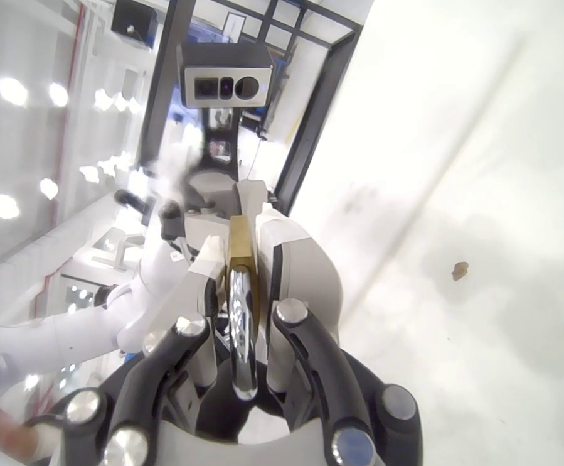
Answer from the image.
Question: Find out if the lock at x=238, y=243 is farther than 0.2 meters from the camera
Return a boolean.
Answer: False

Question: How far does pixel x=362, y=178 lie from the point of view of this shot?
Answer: 0.386 meters

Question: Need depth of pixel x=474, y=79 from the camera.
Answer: 0.258 meters

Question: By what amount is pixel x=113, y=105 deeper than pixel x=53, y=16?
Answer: 1.281 meters

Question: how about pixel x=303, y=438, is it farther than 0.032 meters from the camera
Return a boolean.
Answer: True

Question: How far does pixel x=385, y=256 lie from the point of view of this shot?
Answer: 0.300 meters

